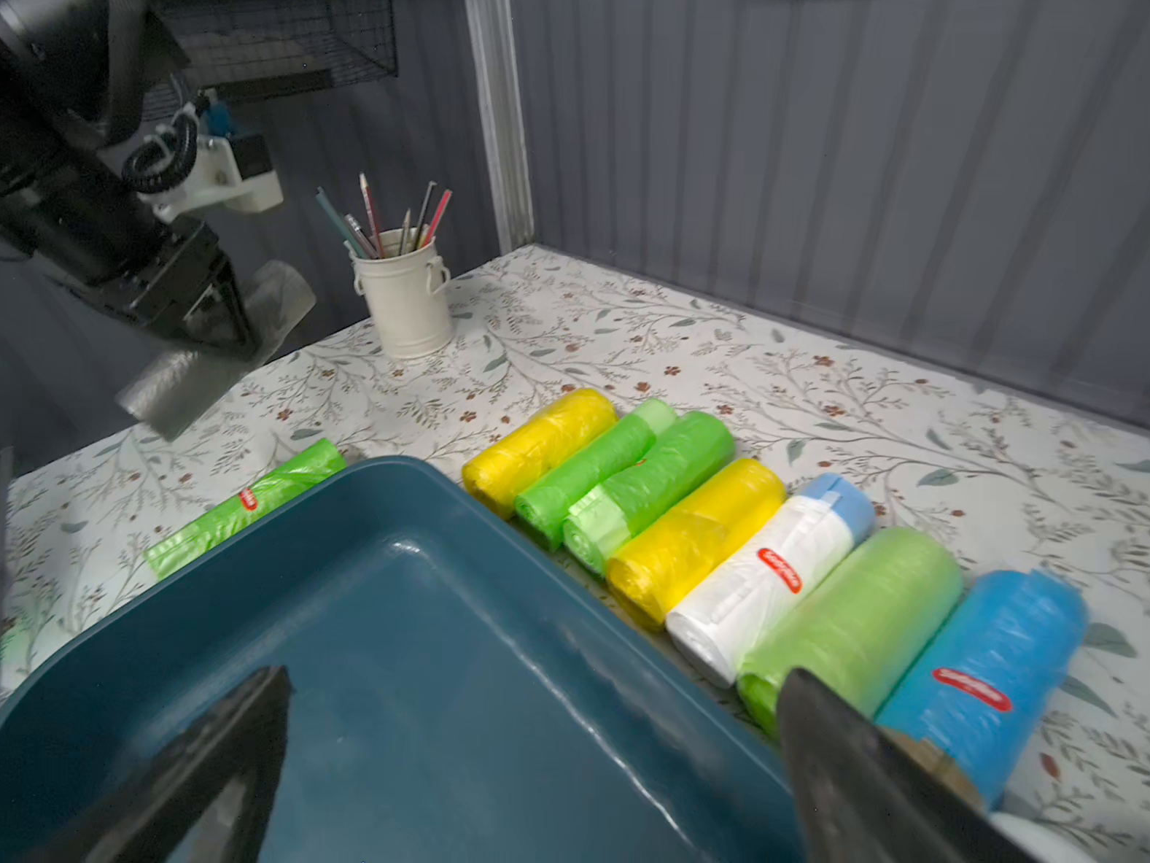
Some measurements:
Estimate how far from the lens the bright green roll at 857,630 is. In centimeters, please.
24.3 cm
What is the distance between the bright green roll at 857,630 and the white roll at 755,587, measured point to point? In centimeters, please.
4.9 cm
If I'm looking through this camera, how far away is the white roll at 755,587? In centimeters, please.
27.1 cm
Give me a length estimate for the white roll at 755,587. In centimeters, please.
12.4 cm
